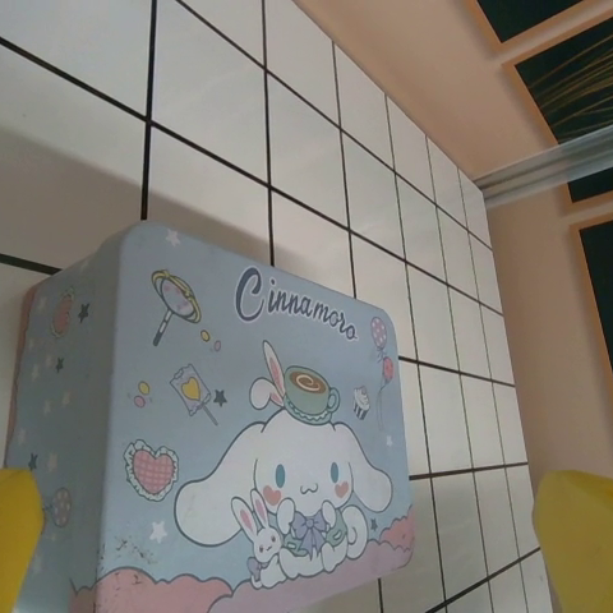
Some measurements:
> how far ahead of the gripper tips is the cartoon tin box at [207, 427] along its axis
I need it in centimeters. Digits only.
6.2
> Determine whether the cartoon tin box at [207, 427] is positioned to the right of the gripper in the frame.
No.
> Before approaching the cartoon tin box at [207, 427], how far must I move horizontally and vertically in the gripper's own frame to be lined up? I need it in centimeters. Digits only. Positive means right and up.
(-2.5, -3.6)
